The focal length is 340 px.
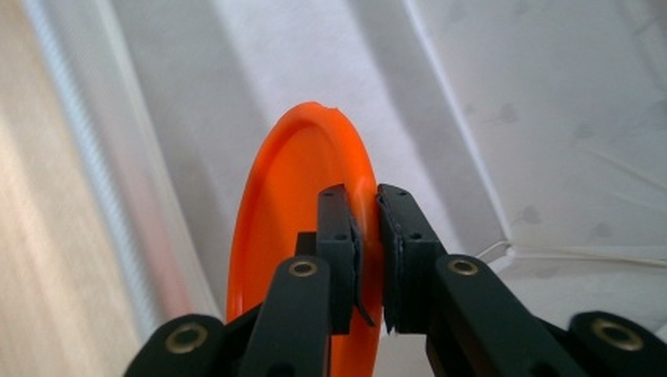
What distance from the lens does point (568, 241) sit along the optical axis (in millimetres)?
275

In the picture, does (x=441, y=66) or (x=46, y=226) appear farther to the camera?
(x=441, y=66)

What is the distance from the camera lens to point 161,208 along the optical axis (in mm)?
256

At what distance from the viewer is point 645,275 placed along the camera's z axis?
0.708ft

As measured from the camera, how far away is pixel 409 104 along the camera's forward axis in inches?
12.90

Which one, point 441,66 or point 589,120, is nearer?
point 589,120

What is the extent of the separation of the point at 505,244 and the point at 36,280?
38.1cm

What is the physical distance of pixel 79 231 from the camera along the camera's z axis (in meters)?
0.239

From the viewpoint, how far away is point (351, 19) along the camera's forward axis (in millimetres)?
326

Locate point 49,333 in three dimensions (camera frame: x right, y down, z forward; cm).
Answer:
(-18.8, 9.6, 22.6)

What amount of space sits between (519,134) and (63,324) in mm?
374

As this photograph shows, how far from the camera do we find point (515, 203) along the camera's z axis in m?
0.314

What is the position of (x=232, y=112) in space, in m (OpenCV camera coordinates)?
(-0.083, -0.064, 0.282)

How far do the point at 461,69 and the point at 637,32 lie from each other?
13.7 centimetres

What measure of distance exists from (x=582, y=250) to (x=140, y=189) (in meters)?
0.342

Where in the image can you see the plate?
(304,228)

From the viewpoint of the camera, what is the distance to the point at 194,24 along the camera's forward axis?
0.285m

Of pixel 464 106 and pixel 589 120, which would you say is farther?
pixel 464 106
